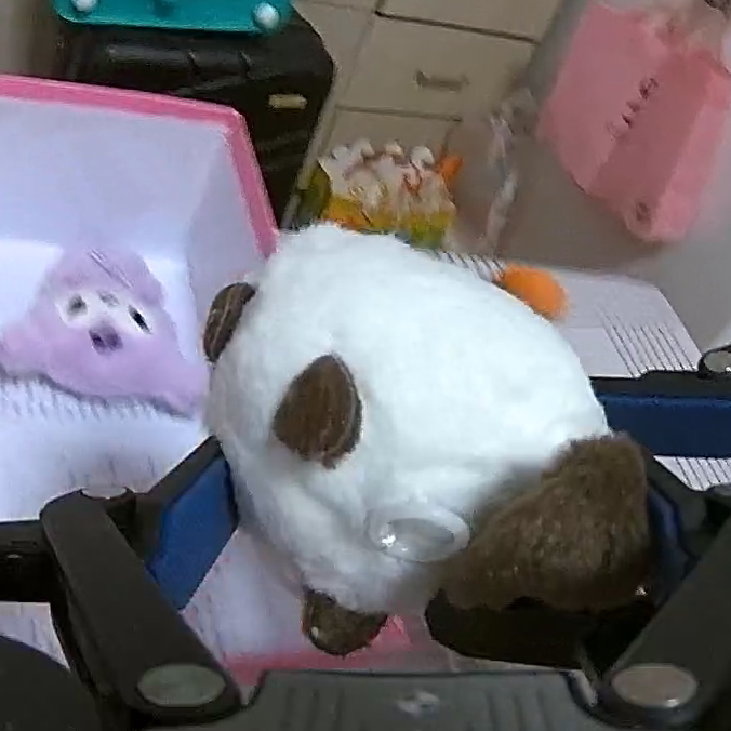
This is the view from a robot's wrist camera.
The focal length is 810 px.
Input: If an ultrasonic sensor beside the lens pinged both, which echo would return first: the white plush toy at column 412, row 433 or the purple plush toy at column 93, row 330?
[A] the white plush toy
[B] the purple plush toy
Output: A
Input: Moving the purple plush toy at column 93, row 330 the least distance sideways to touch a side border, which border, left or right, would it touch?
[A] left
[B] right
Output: A
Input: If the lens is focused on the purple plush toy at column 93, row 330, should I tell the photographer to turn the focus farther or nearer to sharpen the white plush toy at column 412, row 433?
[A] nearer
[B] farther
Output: A
